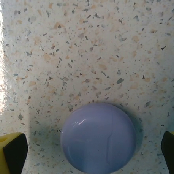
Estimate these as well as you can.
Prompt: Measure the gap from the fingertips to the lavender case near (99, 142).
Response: about 0.2 in

